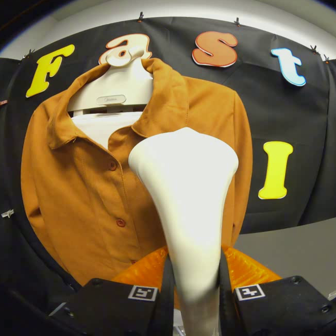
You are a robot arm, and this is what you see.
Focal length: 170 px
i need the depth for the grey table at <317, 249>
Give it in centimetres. 23.1
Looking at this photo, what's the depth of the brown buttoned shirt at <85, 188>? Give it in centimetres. 23.5
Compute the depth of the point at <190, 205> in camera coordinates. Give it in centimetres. 10.5
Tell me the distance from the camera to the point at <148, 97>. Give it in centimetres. 23.4
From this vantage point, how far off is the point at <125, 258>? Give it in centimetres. 24.8
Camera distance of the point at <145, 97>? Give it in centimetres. 23.4
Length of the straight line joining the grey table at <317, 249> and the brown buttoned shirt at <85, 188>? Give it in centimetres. 50.6
